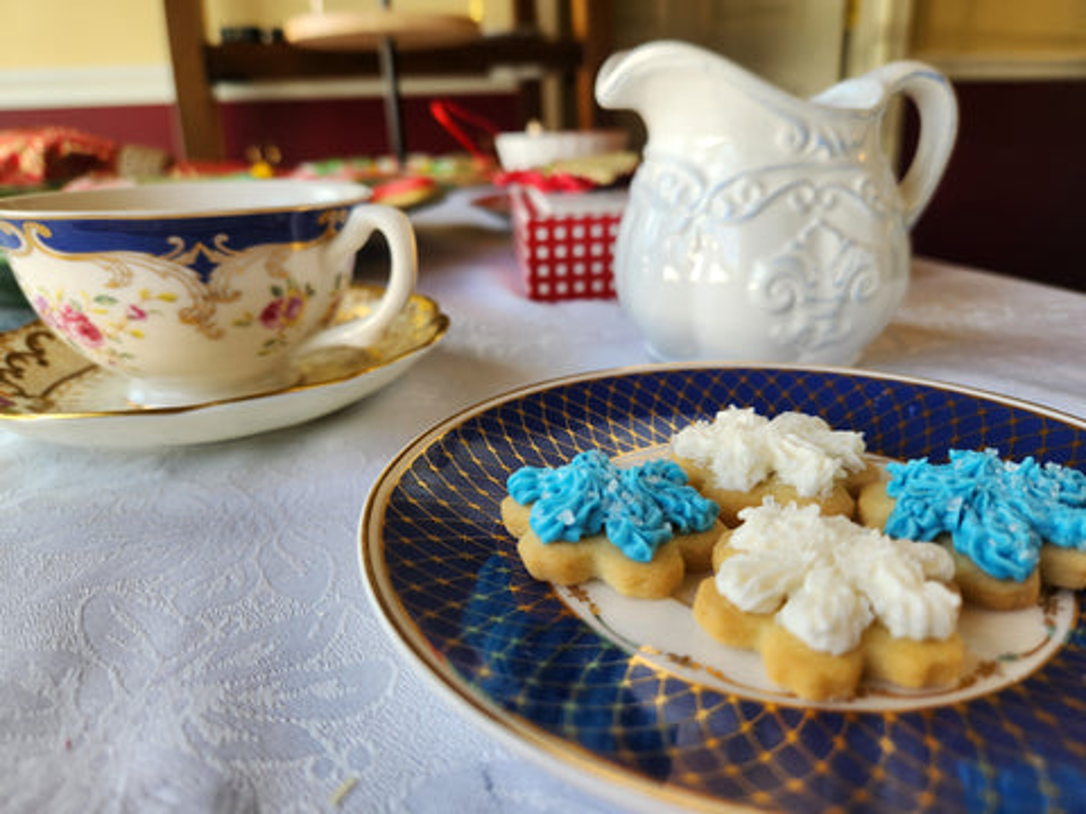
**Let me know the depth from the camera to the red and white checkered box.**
Around 19.8 in

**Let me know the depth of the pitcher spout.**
Around 14.2 in

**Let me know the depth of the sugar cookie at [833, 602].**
Around 9.2 in

